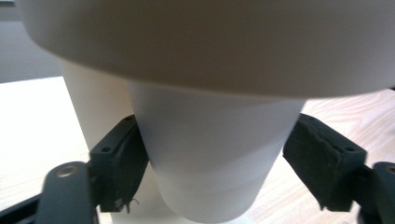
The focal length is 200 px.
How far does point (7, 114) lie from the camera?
31.5 centimetres

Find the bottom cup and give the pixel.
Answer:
(212, 158)

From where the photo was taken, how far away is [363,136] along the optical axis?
30.8cm

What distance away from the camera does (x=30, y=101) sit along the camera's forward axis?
35.1cm

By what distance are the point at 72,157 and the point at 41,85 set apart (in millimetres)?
255

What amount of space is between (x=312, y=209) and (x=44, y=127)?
35.5 centimetres

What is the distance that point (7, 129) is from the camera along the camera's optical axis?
285 millimetres

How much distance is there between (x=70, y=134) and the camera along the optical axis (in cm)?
27.7

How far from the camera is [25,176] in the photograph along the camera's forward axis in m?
0.219

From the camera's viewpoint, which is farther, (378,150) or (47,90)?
(47,90)

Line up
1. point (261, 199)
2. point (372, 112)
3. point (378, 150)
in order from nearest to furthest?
point (261, 199) → point (378, 150) → point (372, 112)

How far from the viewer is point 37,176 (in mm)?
219

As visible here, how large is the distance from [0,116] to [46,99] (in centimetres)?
6.6

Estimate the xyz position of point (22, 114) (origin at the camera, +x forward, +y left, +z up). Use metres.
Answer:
(0.316, 0.276, -0.003)

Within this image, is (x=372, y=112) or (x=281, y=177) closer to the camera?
(x=281, y=177)

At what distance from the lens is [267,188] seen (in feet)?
0.712

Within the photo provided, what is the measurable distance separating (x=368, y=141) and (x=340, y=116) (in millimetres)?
69

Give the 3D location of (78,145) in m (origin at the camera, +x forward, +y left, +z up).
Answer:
(0.261, 0.155, -0.043)
